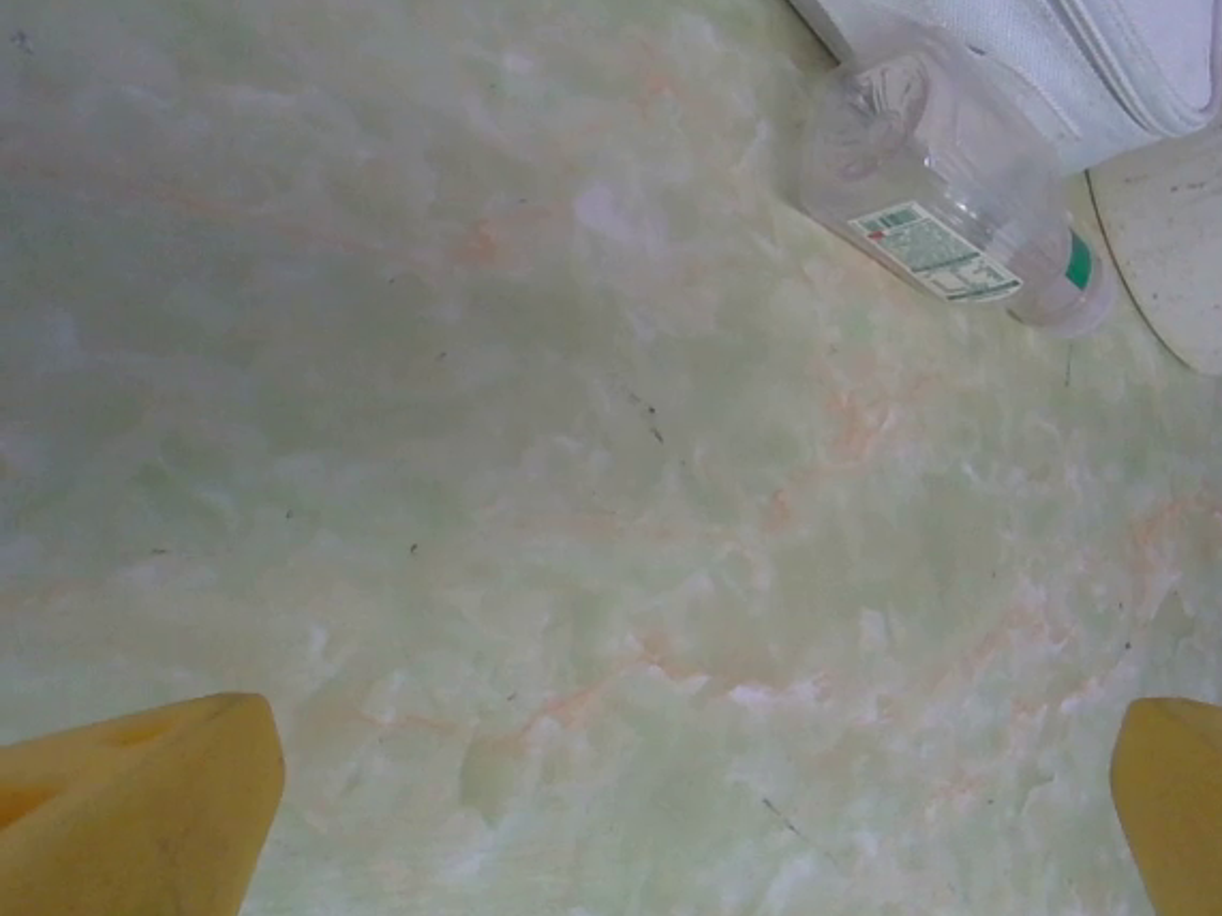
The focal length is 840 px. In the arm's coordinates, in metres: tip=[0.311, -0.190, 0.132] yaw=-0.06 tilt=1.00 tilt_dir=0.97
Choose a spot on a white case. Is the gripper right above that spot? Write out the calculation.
White case: at (1096, 7)
Spot straight below the gripper: (365, 678)
Error right in the image: about 0.180 m
Error up in the image: about 0.213 m
Image right, in the arm's axes = (cos(yaw), sin(yaw)) = (cos(-0.06), sin(-0.06)) = (0.998, -0.060)
Image up, in the arm's axes = (-sin(yaw), cos(yaw)) = (0.060, 0.998)
Move = error right * image right + error up * image up = 0.180 * (0.998, -0.060) + 0.213 * (0.060, 0.998) = (0.192, 0.202) m
Target = tip + move = (0.311, -0.190) + (0.192, 0.202) = (0.503, 0.012) m
Length of the move = sqrt(0.192^2 + 0.202^2) = 0.279 m
Lined up (within 0.02 m)? 0.279 >= 0.02, so no
